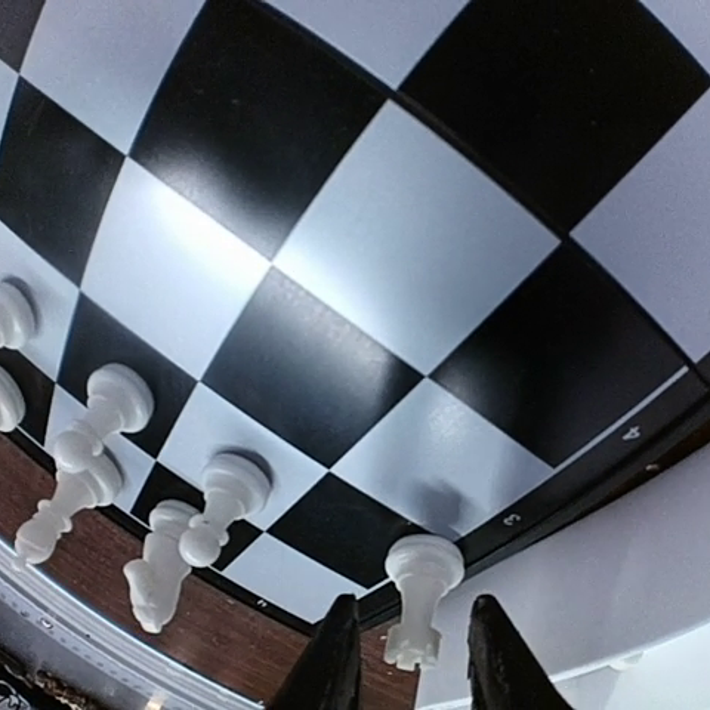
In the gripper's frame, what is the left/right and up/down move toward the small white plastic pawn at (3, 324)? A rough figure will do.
9cm to the left, 6cm up
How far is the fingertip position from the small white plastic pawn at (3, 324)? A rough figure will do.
11cm
